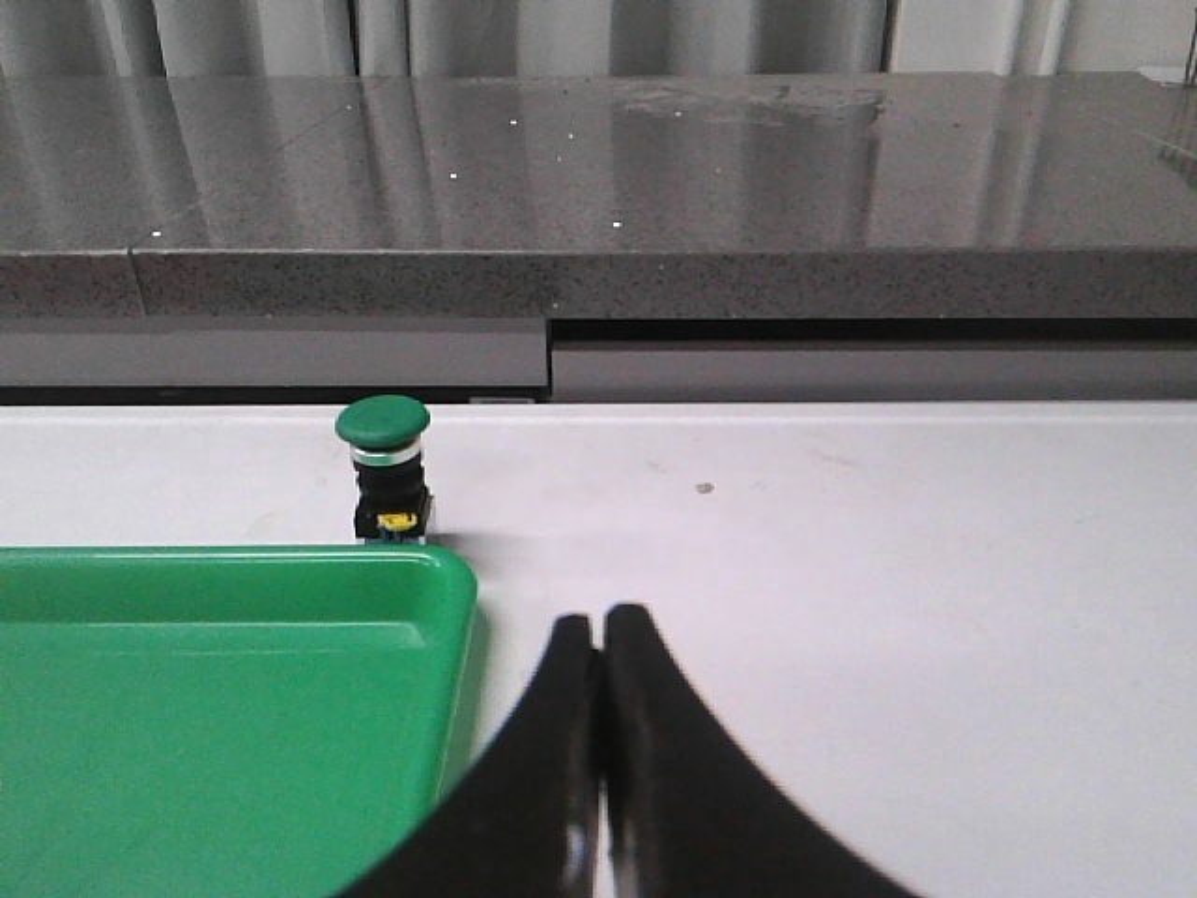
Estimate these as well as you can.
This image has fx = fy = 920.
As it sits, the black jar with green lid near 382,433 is 0.079 metres tall.
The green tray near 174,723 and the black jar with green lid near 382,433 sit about 0.130 metres from each other.
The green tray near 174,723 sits 0.341 metres from the camera.
